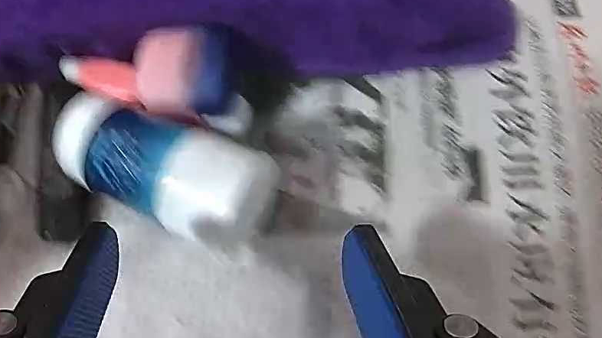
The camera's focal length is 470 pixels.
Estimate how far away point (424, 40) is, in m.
0.162
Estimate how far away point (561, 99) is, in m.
0.152
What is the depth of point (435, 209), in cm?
15.1
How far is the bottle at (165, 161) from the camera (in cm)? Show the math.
Actual size ~ 3.1 cm
Endpoints: (148, 215), (178, 125)
Apparent size = sqrt((178 - 148)**2 + (215 - 125)**2) = 95 px
Depth = focal length * actual size / apparent size = 470 * 3.1 / 95 = 15.3 cm
